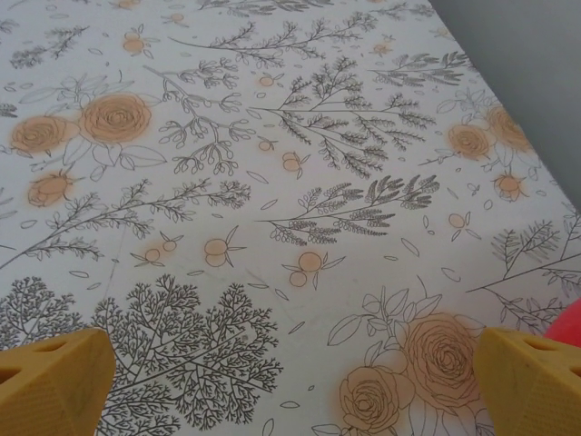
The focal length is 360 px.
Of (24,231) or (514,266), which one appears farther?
(514,266)

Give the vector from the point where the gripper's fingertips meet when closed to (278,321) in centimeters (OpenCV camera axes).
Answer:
(-0.7, 1.4, 7.3)

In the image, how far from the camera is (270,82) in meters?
0.240

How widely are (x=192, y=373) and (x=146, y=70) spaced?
0.619 feet

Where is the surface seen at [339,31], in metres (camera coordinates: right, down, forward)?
(0.037, -0.143, 0.275)

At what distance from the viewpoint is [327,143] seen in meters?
0.220

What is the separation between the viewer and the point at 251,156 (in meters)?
0.209

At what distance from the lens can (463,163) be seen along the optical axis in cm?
22.5

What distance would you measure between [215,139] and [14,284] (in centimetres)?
12.2

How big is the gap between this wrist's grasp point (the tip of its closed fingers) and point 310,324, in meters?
0.076

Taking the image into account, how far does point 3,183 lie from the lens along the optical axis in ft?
0.600

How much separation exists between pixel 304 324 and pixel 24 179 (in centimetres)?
16.3

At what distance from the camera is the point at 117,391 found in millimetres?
145

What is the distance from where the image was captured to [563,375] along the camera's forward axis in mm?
68

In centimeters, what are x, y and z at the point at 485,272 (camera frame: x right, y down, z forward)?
(10.4, 2.9, 19.1)

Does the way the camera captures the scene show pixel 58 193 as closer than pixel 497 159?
Yes

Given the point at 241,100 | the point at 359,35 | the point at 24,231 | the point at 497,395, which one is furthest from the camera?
the point at 359,35

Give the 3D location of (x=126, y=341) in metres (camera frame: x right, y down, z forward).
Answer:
(-0.072, 0.054, 0.155)

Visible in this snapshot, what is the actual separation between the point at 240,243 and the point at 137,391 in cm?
7.8

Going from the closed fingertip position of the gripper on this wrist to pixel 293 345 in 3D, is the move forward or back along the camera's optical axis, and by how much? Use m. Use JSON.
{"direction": "forward", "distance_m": 0.068}

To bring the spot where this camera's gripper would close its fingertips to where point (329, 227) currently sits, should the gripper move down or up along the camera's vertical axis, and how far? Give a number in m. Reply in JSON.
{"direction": "up", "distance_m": 0.029}

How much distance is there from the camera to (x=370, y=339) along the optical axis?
167 millimetres

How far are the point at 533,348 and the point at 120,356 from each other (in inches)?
5.88

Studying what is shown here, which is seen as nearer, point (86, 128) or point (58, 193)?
point (58, 193)

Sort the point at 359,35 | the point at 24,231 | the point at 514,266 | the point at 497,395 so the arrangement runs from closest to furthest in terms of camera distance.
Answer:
the point at 497,395, the point at 24,231, the point at 514,266, the point at 359,35

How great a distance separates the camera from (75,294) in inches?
6.35

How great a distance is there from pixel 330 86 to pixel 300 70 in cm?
2.5
